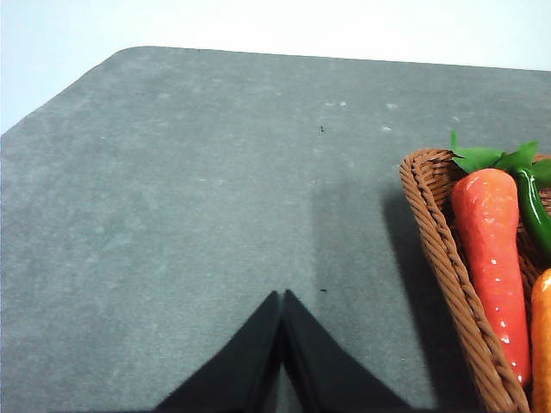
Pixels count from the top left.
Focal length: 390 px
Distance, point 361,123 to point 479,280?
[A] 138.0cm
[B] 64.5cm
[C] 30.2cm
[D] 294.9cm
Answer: [C]
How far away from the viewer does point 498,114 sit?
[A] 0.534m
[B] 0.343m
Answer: [A]
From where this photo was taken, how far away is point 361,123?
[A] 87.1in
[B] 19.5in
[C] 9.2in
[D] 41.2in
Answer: [B]
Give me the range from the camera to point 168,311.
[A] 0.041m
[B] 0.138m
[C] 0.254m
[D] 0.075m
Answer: [C]
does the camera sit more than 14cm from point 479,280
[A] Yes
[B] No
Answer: [A]
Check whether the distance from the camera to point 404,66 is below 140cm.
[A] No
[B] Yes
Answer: [B]
